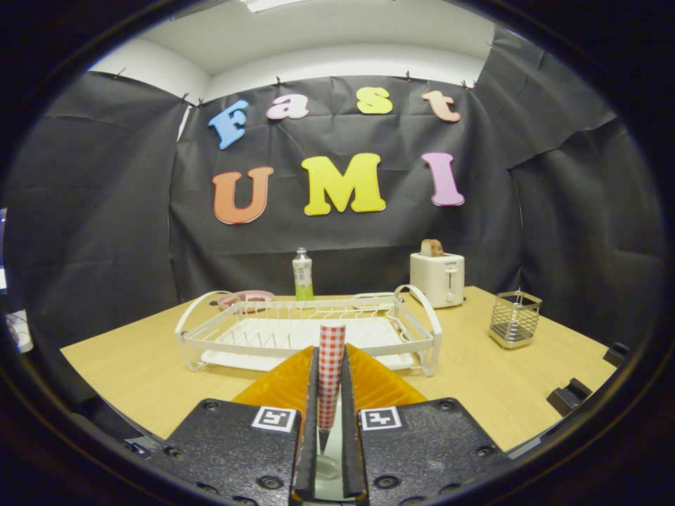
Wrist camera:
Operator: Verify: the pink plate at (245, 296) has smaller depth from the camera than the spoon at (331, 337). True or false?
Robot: false
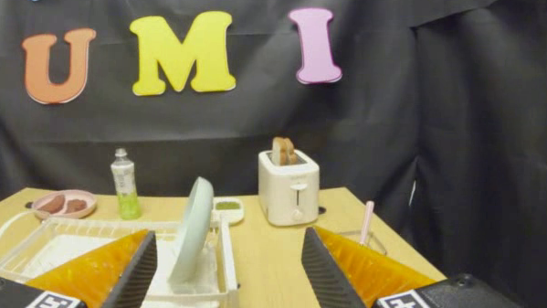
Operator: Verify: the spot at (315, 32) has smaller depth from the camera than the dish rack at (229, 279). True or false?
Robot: false
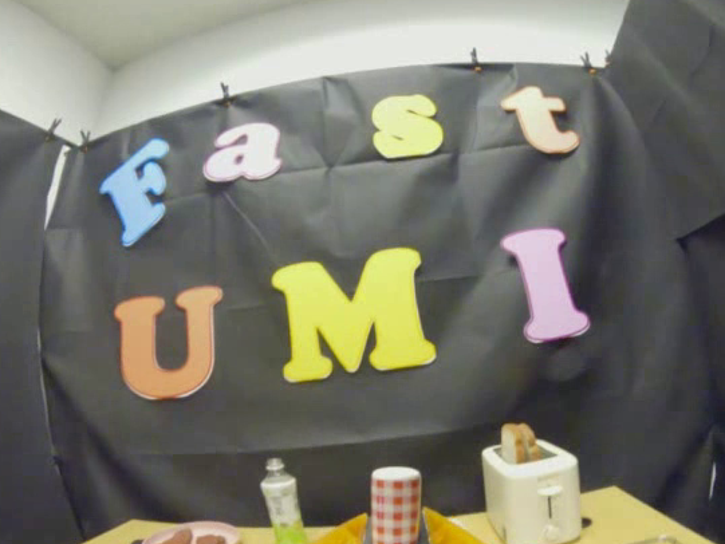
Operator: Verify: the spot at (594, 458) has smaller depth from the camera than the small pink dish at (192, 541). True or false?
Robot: false
